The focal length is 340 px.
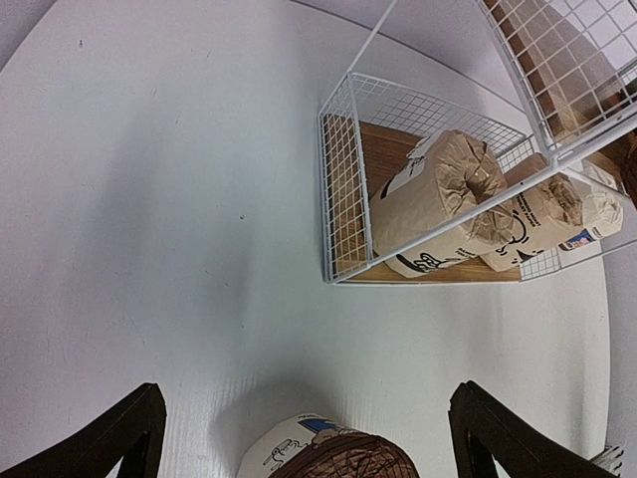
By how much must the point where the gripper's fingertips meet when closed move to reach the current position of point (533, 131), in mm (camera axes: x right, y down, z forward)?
(96, -96, 25)

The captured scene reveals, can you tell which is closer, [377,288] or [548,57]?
[548,57]

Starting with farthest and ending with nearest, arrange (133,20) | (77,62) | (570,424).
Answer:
(570,424) > (133,20) > (77,62)

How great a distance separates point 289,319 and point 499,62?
59.0 cm

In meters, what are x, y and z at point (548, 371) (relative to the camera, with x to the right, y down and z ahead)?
(0.368, 0.213, 0.400)

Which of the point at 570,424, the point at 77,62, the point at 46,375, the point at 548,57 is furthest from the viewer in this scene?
the point at 570,424

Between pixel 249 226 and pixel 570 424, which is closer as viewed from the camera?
pixel 249 226

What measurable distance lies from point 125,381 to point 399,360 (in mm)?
260

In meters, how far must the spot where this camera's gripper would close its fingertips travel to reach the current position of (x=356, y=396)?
0.234

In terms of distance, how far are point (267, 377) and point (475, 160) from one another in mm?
260

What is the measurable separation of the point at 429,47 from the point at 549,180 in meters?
0.344

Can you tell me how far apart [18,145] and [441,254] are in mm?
422

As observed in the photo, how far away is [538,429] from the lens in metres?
0.364

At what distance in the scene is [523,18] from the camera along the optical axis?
0.423 ft

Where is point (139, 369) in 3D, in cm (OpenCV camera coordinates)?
(-14.0, 11.3, 24.2)

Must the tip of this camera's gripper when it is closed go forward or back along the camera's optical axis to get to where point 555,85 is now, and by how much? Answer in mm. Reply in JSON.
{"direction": "forward", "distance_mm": 21}

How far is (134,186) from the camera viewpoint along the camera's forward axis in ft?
0.939

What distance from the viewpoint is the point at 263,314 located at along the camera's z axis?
29.3 centimetres

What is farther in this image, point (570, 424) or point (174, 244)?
point (570, 424)

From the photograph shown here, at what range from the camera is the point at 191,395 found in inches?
9.84

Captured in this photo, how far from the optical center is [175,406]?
242 millimetres

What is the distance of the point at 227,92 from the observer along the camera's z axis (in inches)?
13.83

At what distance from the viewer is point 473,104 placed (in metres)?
0.516

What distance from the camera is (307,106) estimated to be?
38.2cm

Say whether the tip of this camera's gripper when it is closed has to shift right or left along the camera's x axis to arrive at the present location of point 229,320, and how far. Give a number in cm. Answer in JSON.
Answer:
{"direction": "left", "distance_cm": 6.8}

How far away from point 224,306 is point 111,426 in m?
0.221

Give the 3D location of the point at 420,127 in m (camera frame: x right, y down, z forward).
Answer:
(0.155, -0.146, 0.440)
